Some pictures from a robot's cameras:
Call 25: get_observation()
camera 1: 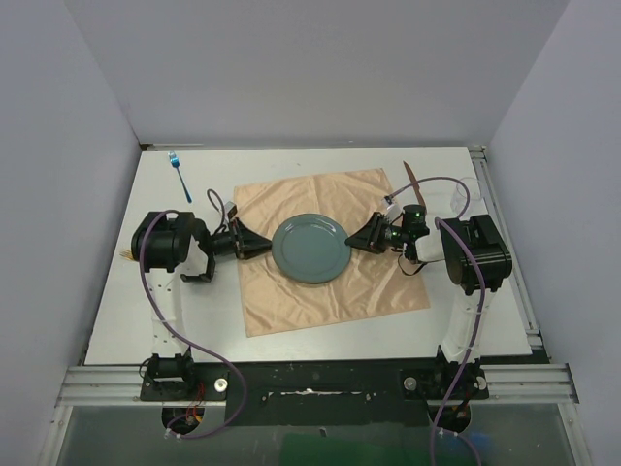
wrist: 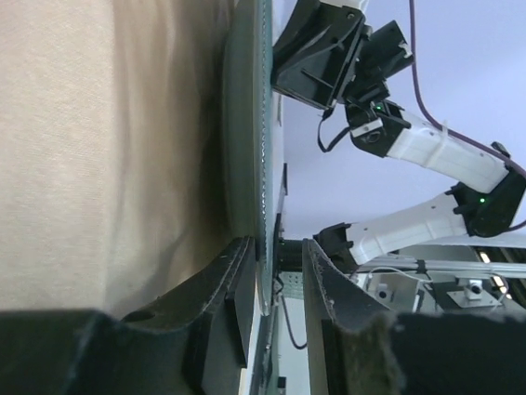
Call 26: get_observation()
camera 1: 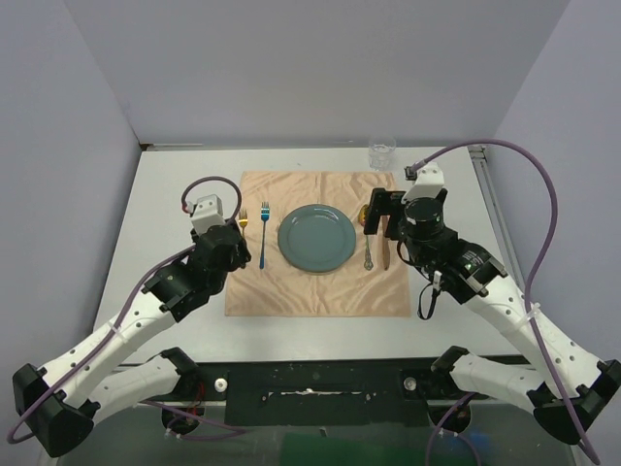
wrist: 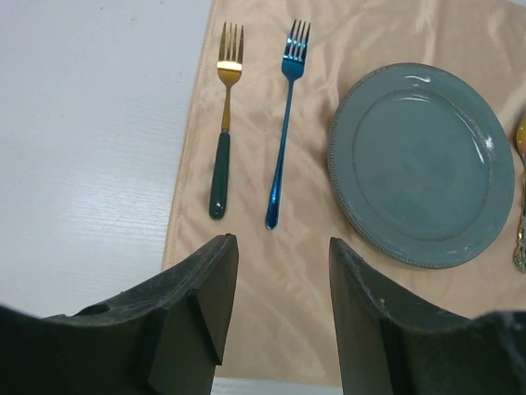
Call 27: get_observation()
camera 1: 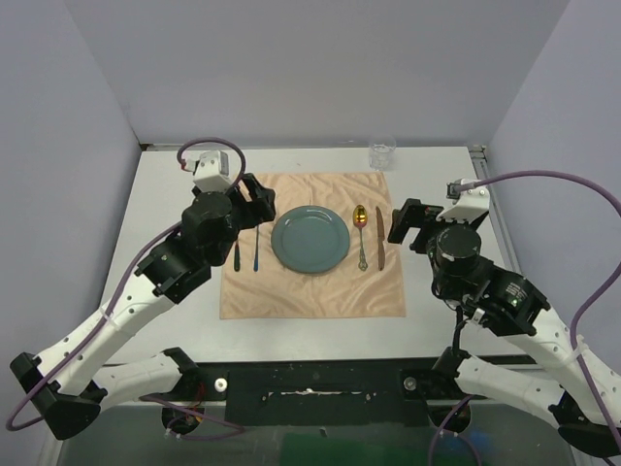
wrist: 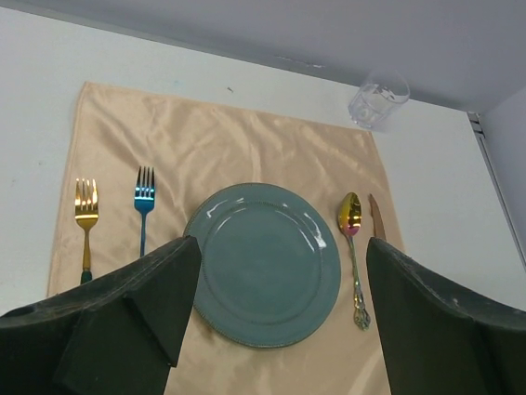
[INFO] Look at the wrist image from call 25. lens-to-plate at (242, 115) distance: 0.16 meters
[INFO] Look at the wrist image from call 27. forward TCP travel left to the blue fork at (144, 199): 0.21 meters
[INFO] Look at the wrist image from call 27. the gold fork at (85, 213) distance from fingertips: 0.37 meters
